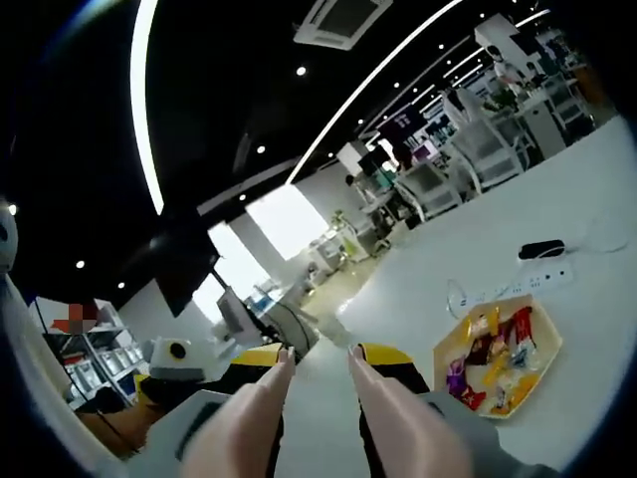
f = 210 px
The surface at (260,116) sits 283.7 cm from the camera.
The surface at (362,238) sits 396.5 cm from the camera.
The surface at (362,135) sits 568.6 cm from the camera.
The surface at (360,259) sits 416.6 cm from the camera.
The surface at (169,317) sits 325.4 cm from the camera.
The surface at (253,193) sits 518.9 cm from the camera.
